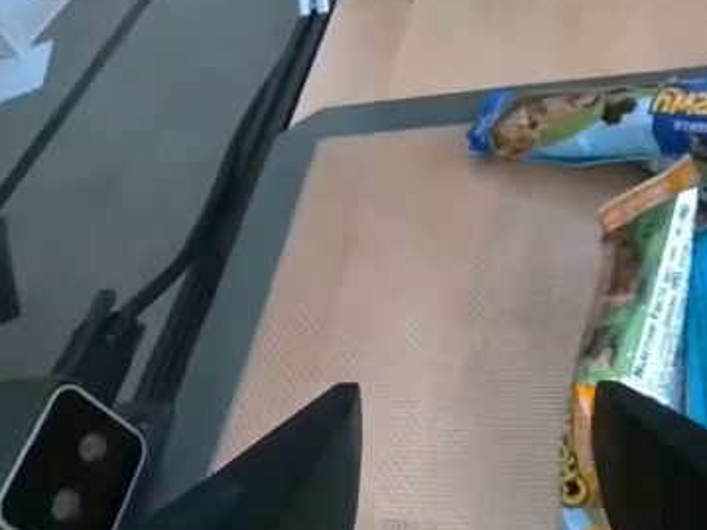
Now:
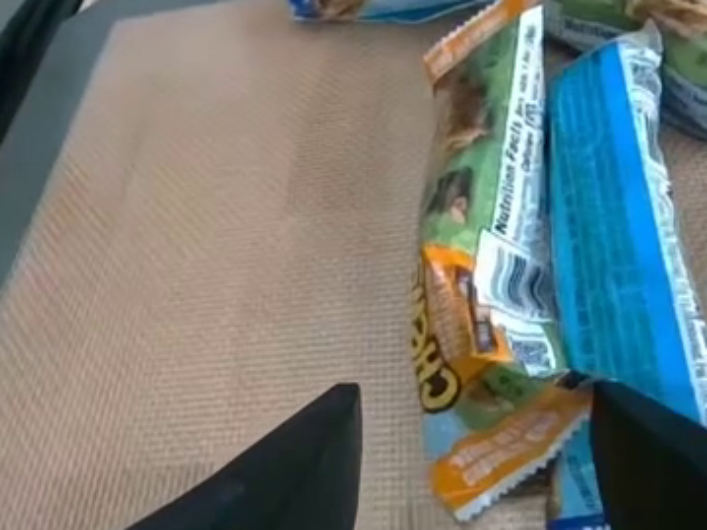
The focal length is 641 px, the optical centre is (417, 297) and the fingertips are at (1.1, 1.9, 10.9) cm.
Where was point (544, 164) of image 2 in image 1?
[683, 320]
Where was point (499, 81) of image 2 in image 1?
[652, 251]
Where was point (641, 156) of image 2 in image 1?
out of view
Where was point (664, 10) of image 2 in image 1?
out of view
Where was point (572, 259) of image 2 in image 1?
[702, 401]
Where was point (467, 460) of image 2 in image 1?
out of view
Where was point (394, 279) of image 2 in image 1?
[551, 395]
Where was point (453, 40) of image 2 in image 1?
[621, 200]
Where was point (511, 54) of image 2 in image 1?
[665, 229]
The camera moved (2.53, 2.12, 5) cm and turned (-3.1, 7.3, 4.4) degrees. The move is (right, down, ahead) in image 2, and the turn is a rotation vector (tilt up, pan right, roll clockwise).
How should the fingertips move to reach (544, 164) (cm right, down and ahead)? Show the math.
Match in image 1: (683, 320)
Lens distortion: small
Without the rotation = (683, 320) rotated by (3.1, -7.3, -4.4) degrees = (591, 268)
Disparity in y = 268 - 164 = 104 px
Pixels from centre = 268 - 297 = -29 px
Depth = (focal length × move down - pixels from centre × move ahead) / disparity = (641 × 2.12 - (-29) × 5) / 104 = (1358.92 - (-145)) / 104 = 1503.92 / 104 = 14.5 cm
Right of the camera = (x - centre x) × depth / focal length = (544 - 417) × 14.5 / 641 = 2.9 cm
Down from the camera = (y - centre y) × depth / focal length = (164 - 297) × 14.5 / 641 = -3.0 cm
From the fingertips = (right, down, depth) - fingertips = (2.9, -3.0, 14.5) - (1.1, 1.9, 10.9) = (1.8, -4.9, 3.6) cm
If I closed now, would that point be between the fingertips? no
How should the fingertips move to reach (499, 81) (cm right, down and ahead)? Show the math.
Match in image 1: (652, 251)
Lens distortion: small
Without the rotation = (652, 251) rotated by (3.1, -7.3, -4.4) degrees = (559, 204)
Disparity in y = 204 - 81 = 123 px
Pixels from centre = 204 - 297 = -93 px
Depth = (focal length × move down - pixels from centre × move ahead) / disparity = (641 × 2.12 - (-93) × 5) / 123 = (1358.92 - (-465)) / 123 = 1823.92 / 123 = 14.8 cm
Right of the camera = (x - centre x) × depth / focal length = (499 - 417) × 14.8 / 641 = 1.9 cm
Down from the camera = (y - centre y) × depth / focal length = (81 - 297) × 14.8 / 641 = -5.0 cm
From the fingertips = (right, down, depth) - fingertips = (1.9, -5.0, 14.8) - (1.1, 1.9, 10.9) = (0.8, -6.9, 3.9) cm
If I closed now, would that point be between the fingertips? no
